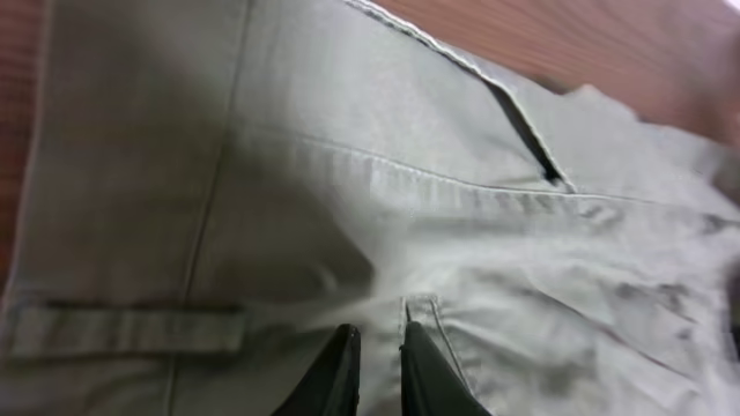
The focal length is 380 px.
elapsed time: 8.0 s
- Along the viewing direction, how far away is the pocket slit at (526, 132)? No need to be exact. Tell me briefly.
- It's about 23 centimetres away.
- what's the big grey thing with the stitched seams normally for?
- It looks like a garment, so it's normally for wearing.
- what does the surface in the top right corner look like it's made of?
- It looks like wood with a reddish-brown finish.
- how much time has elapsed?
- 8.0 s
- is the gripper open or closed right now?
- Open, with a gap between the tips.
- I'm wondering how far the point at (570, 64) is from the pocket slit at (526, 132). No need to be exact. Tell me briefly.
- I'd say 9 centimetres.
